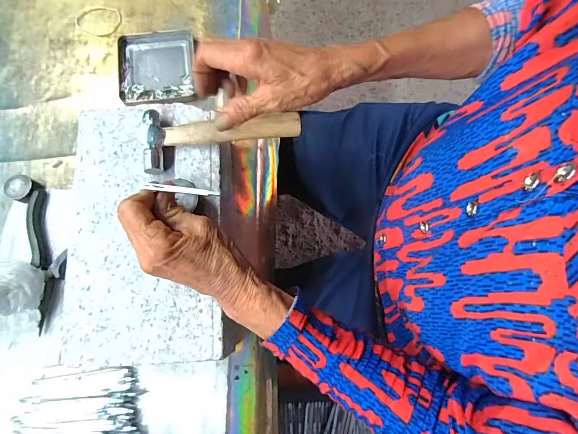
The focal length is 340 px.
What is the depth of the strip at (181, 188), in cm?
25.6
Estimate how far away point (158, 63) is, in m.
0.433
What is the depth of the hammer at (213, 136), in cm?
32.8
